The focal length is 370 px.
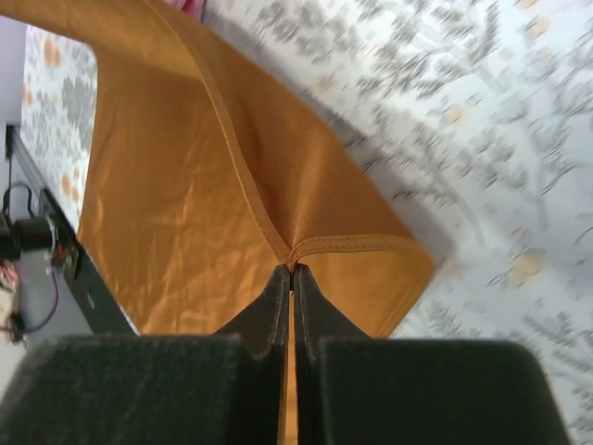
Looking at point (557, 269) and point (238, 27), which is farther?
point (238, 27)

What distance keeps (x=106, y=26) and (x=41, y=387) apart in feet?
1.29

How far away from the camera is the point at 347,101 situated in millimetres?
255

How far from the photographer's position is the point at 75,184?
0.59m

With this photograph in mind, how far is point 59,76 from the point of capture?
0.58m

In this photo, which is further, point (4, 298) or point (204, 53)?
point (4, 298)

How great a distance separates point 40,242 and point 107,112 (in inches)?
12.21

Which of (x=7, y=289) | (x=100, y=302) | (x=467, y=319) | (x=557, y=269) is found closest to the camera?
(x=557, y=269)

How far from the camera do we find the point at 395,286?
246 mm

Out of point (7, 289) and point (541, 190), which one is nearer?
point (541, 190)

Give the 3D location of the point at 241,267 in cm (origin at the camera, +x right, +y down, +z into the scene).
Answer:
(-5.3, 3.9, 34.9)

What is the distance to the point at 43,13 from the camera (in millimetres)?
359

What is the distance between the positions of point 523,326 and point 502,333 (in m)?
0.01

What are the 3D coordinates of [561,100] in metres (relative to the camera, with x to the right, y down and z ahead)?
(0.132, -0.063, 0.179)

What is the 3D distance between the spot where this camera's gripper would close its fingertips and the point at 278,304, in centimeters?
4.9

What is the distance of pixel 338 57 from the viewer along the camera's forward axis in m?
0.26

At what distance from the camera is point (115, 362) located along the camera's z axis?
3.3cm

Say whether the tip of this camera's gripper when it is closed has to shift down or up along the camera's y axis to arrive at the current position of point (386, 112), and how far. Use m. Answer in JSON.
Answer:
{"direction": "up", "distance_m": 0.094}

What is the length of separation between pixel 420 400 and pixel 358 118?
0.24 meters

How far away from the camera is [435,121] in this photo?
0.22 m

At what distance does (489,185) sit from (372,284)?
0.10m

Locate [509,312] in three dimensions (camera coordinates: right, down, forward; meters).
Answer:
(0.121, 0.049, 0.206)

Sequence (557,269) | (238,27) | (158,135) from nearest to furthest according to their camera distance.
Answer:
(557,269)
(238,27)
(158,135)

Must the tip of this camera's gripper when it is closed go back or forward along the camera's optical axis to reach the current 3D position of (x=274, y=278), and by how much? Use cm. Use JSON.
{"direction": "back", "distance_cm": 2.3}

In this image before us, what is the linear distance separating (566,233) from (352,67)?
16.4 cm

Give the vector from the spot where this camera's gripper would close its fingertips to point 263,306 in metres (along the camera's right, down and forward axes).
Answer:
(-0.008, 0.003, -0.050)

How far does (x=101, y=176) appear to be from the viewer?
521 mm
